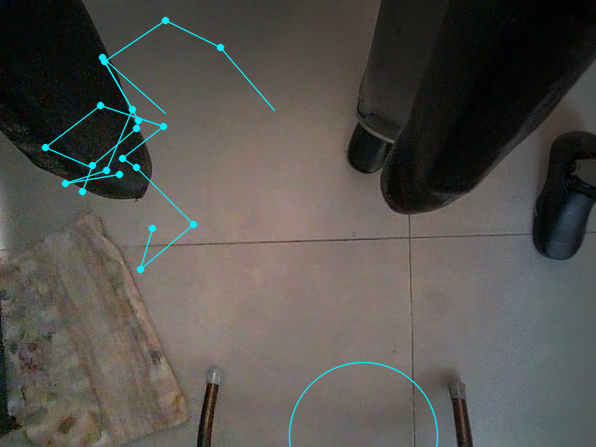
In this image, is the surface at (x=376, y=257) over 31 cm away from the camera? yep
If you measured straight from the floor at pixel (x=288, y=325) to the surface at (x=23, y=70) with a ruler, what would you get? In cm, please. About 61.8 cm.
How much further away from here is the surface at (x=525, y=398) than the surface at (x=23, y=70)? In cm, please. The gap is 54.3 cm.
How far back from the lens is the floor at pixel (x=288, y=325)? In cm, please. 64.6 cm.
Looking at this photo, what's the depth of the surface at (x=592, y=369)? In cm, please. 59.3 cm, roughly.
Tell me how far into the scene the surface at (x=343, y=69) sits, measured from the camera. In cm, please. 62.9 cm, roughly.
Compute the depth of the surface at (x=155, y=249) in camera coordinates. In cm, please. Maybe 67.8 cm.
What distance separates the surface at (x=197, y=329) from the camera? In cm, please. Approximately 66.9 cm.
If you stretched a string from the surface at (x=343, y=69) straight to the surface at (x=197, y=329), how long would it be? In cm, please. They're about 51.6 cm apart.
